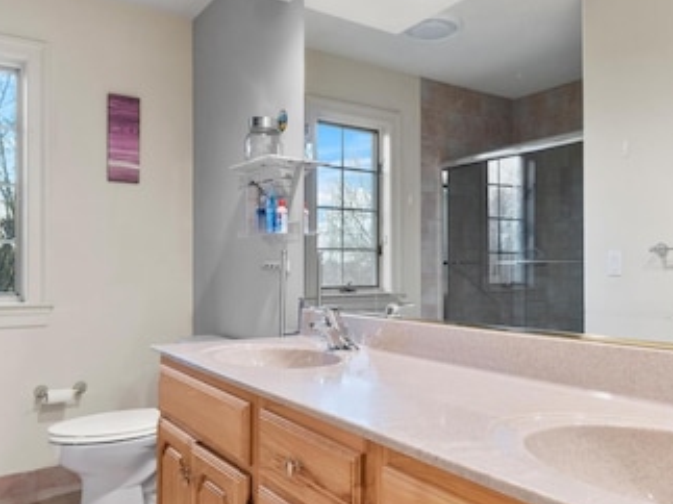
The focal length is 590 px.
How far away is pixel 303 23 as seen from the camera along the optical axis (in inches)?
88.1

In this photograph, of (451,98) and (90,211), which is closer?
(451,98)

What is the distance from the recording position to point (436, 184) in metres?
1.67

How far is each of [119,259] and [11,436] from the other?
945mm

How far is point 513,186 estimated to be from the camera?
143 centimetres

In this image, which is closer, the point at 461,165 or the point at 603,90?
the point at 603,90

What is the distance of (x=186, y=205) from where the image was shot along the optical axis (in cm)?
332

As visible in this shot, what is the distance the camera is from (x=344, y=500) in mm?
1009

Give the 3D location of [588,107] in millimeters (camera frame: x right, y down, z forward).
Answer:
(554, -315, 1249)

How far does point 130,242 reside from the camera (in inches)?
125

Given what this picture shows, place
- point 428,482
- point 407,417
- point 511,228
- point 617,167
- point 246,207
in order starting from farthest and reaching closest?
1. point 246,207
2. point 511,228
3. point 617,167
4. point 407,417
5. point 428,482

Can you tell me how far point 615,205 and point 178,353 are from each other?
1347 mm

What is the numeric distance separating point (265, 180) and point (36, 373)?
150 centimetres

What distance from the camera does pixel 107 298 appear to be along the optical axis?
312 cm

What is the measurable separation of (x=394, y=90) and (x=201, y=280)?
1.80 metres

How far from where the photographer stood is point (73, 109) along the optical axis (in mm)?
3075

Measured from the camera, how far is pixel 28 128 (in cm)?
299

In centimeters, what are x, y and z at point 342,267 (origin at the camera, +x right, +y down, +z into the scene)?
(3, 6, 207)

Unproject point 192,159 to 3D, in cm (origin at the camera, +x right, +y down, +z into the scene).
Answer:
(-76, -49, 334)

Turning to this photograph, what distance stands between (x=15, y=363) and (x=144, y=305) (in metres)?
0.62

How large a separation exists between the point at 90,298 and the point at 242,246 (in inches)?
34.5

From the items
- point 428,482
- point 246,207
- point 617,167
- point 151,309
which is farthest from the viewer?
point 151,309
